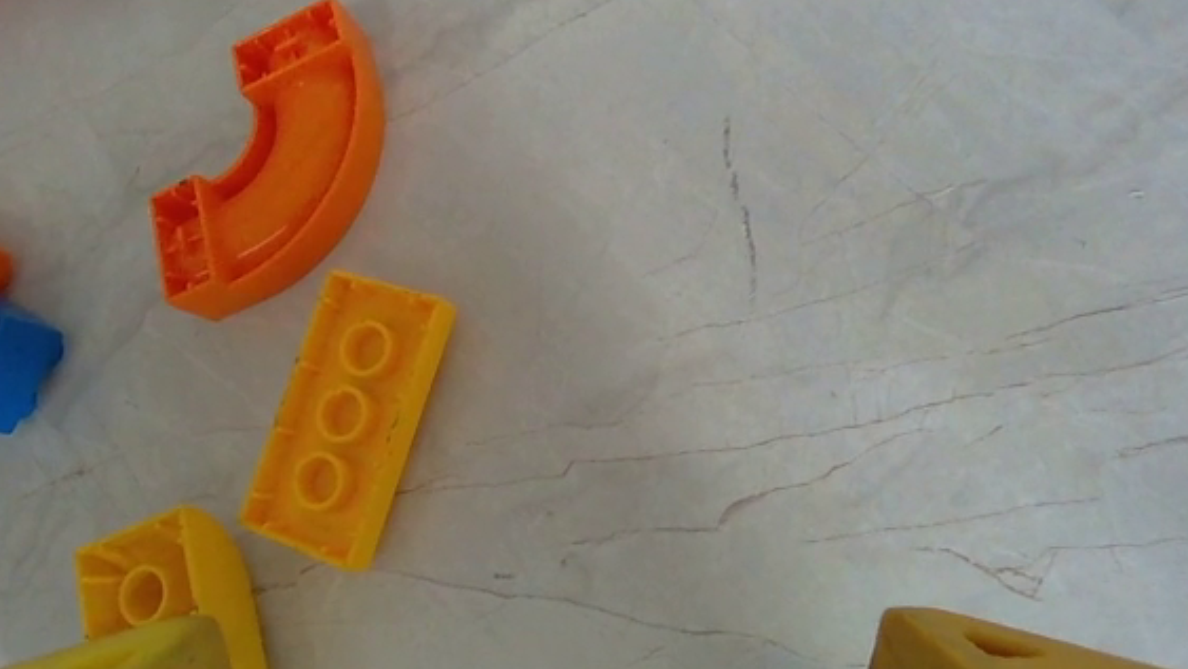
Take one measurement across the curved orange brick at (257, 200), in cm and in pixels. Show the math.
Physical size ≈ 8.5 cm
Edges: (197, 312), (354, 23)
Size in pixels = √((354 - 197)² + (312 - 23)²) = 329 px
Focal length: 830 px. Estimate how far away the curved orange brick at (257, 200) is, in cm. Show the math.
Distance from the camera = focal length × physical size / size in pixels = 830 × 8.5 / 329 = 21.4 cm
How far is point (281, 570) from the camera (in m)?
0.199
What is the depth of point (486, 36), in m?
0.217
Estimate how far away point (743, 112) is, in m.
0.190
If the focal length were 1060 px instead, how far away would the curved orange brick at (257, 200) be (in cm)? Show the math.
Distance from the camera = focal length × physical size / size in pixels = 1060 × 8.5 / 329 = 27.4 cm
